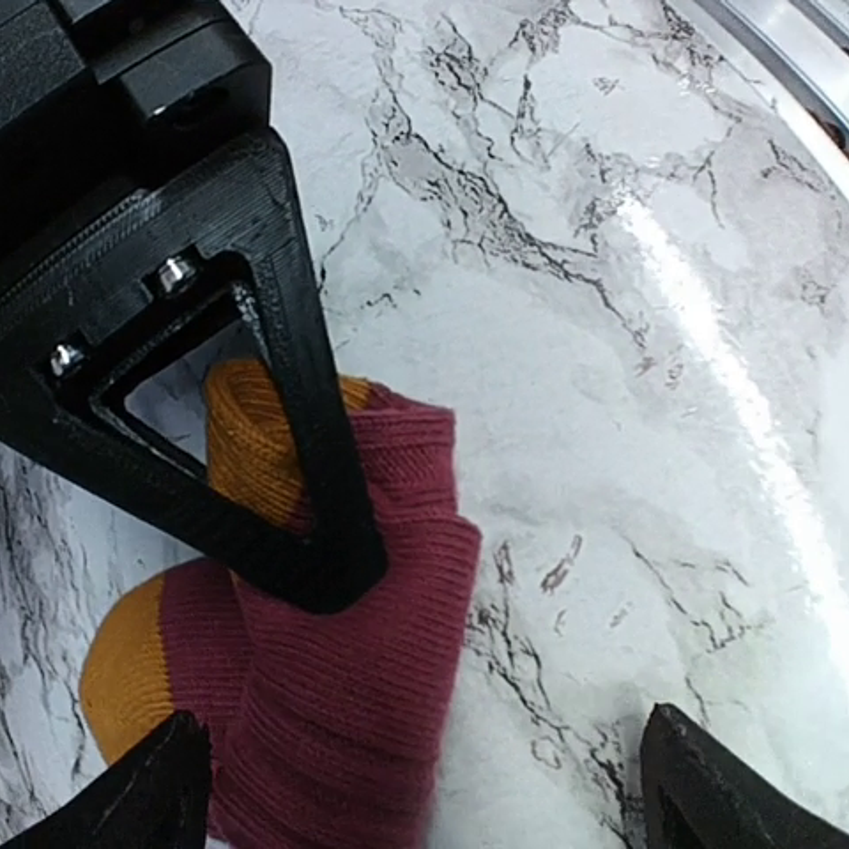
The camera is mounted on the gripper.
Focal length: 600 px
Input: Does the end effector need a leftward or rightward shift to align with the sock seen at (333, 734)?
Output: Left.
